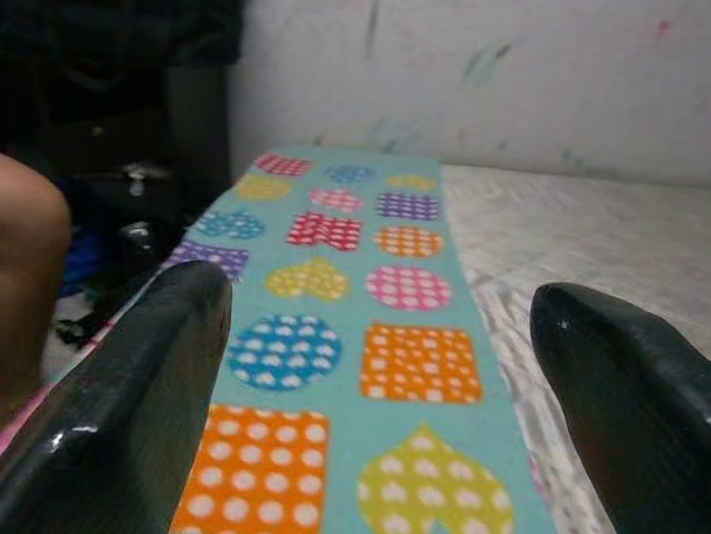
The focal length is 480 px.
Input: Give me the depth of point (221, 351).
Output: Estimated at 98 mm.
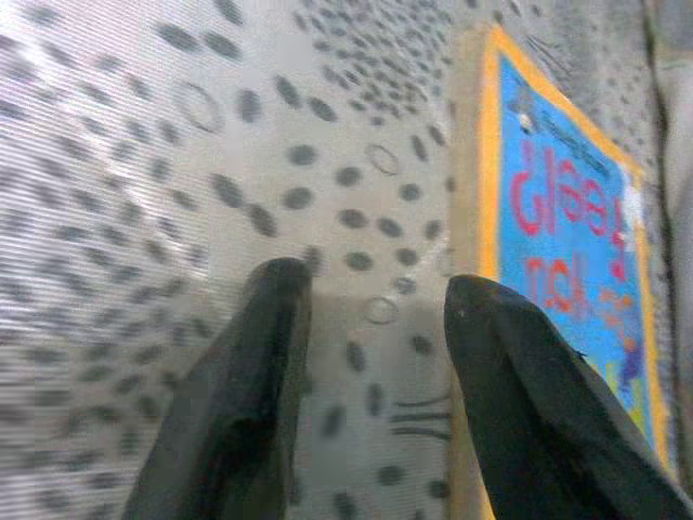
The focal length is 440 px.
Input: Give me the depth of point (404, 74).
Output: Estimated at 138 mm.
